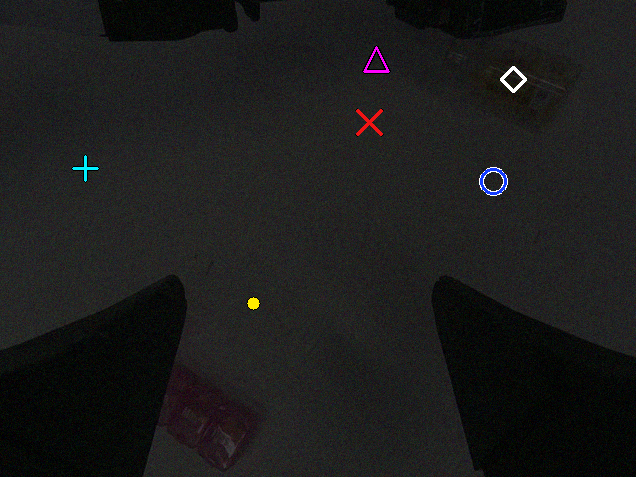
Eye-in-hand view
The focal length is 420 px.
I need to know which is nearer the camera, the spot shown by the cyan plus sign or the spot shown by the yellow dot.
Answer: the spot shown by the yellow dot
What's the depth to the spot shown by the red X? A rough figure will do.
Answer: 37 centimeters
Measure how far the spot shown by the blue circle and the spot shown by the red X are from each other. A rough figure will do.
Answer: 12 centimeters
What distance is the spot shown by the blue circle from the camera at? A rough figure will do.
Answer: 34 centimeters
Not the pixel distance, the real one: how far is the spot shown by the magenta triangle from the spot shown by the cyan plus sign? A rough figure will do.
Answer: 30 centimeters
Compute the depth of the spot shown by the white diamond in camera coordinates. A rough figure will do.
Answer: 32 centimeters
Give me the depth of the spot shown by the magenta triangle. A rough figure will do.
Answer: 39 centimeters
